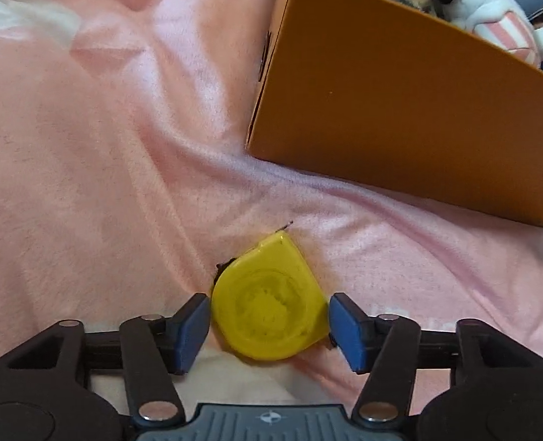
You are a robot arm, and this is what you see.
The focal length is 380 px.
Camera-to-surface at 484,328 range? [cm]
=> About 8.7 centimetres
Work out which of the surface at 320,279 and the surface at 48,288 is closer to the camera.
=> The surface at 48,288
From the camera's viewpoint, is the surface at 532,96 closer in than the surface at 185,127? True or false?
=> True
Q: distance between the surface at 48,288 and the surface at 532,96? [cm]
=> About 19.0 centimetres
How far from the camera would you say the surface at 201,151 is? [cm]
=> About 18.3 centimetres
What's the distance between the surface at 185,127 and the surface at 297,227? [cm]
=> About 7.9 centimetres
